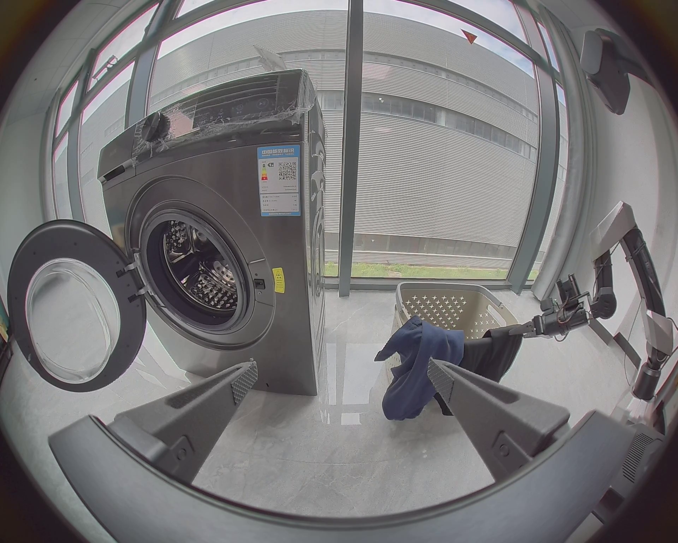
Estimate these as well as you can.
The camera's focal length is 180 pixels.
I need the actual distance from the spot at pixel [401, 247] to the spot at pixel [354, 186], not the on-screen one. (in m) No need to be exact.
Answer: 0.53 m
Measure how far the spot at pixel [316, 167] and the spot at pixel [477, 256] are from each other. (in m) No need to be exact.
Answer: 1.41 m
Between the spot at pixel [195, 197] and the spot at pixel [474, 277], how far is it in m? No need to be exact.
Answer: 1.72 m
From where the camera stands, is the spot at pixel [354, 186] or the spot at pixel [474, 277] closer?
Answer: the spot at pixel [354, 186]
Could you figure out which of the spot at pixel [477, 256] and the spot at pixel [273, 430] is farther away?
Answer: the spot at pixel [477, 256]
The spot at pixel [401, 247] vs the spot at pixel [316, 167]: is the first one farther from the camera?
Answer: yes
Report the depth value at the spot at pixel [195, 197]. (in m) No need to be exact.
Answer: 0.27 m
